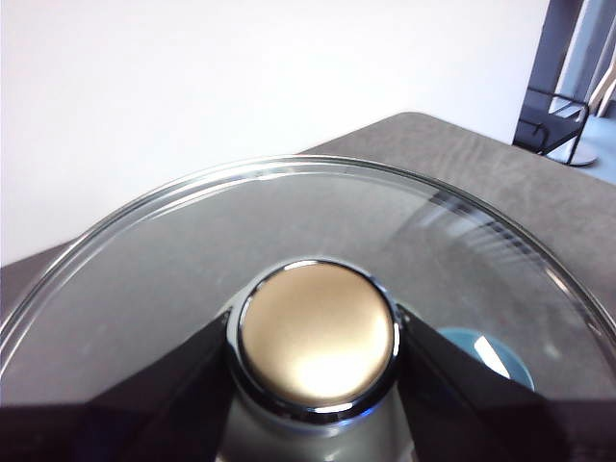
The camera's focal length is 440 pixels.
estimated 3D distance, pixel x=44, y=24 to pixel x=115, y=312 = 0.53 metres.
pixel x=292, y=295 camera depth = 0.11 metres.
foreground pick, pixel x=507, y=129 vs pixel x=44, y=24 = Pixel x=44, y=24.
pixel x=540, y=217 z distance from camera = 0.73 metres.
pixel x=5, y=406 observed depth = 0.12 metres.
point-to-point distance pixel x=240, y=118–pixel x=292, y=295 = 0.73 metres.
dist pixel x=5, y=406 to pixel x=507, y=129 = 1.66 metres.
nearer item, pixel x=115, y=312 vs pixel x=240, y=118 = Pixel x=115, y=312.
